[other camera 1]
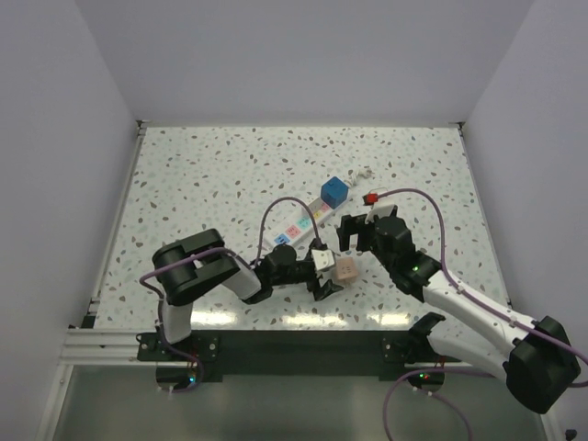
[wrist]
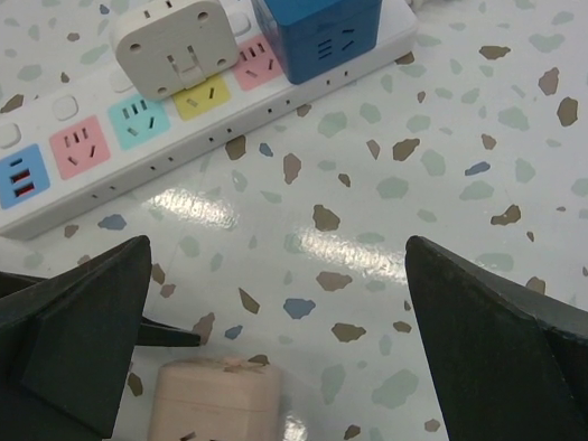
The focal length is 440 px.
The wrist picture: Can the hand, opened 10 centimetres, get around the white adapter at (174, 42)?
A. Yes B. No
A
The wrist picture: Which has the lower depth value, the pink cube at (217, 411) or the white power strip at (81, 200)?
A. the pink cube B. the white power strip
A
